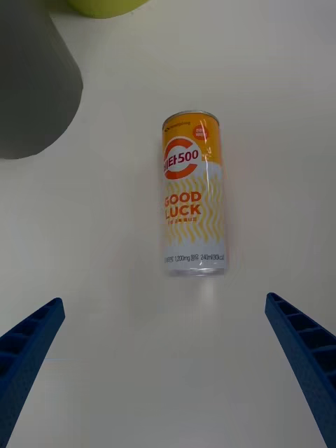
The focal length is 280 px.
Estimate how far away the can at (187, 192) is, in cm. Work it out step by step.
Real span ≈ 4.7 cm
Edge pixels: (163, 193), (222, 192)
Span in pixels = √((222 - 163)² + (193 - 192)²) = 59 px
Distance = focal length · real span / span in pixels = 280 · 4.7 / 59 = 22.3 cm
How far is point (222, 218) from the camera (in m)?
0.213
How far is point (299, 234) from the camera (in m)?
0.227
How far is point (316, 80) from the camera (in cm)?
25.1
